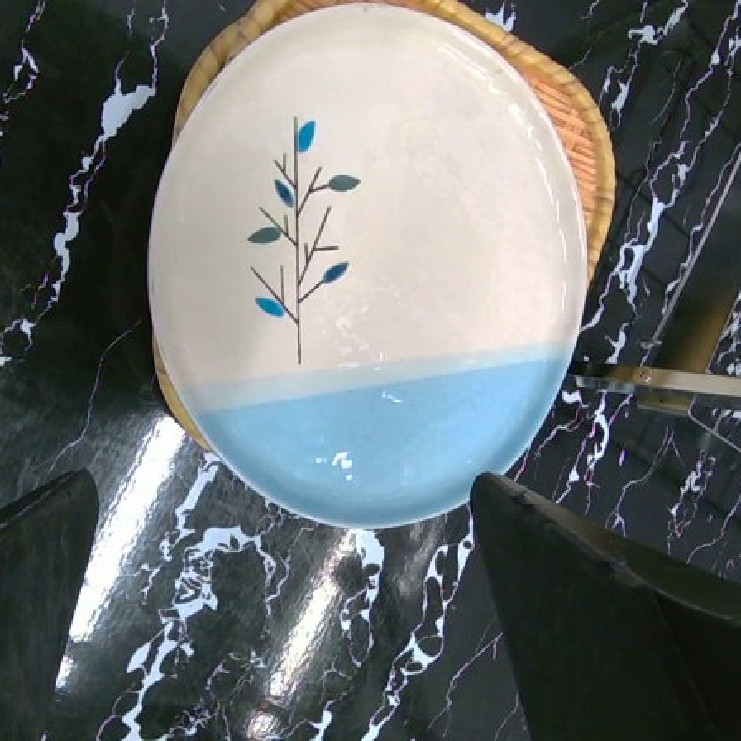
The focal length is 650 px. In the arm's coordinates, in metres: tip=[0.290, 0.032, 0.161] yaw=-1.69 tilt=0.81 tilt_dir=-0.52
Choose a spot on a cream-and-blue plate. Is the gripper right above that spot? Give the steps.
Cream-and-blue plate: pixel (369, 230)
Going straight down, the gripper lands at: (192, 423)
Offset right in the picture ~ 0.074 m
Offset up in the picture ~ 0.072 m
Picture right, in the arm's axes = (cos(yaw), sin(yaw)) = (cos(-1.69), sin(-1.69)) = (-0.119, -0.993)
Picture up, in the arm's axes = (-sin(yaw), cos(yaw)) = (0.993, -0.119)
Move = offset right * picture right + offset up * picture up = 0.074 * (-0.119, -0.993) + 0.072 * (0.993, -0.119) = (0.063, -0.082) m
Target = tip + move = (0.290, 0.032) + (0.063, -0.082) = (0.353, -0.050) m
Distance to move = sqrt(0.063**2 + (-0.082)**2) = 0.103 m
Lined up (within 0.02 m)? 0.103 >= 0.02, so no
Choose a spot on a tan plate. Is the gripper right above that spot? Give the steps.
Tan plate: pixel (571, 108)
Going straight down, the gripper lands at: (192, 423)
Offset right in the picture ~ 0.181 m
Offset up in the picture ~ 0.136 m
Picture right, in the arm's axes = (cos(yaw), sin(yaw)) = (cos(-1.69), sin(-1.69)) = (-0.119, -0.993)
Picture up, in the arm's axes = (-sin(yaw), cos(yaw)) = (0.993, -0.119)
Move = offset right * picture right + offset up * picture up = 0.181 * (-0.119, -0.993) + 0.136 * (0.993, -0.119) = (0.114, -0.196) m
Target = tip + move = (0.290, 0.032) + (0.114, -0.196) = (0.404, -0.164) m
Distance to move = sqrt(0.114**2 + (-0.196)**2) = 0.227 m
Lined up (within 0.02 m)? 0.227 >= 0.02, so no
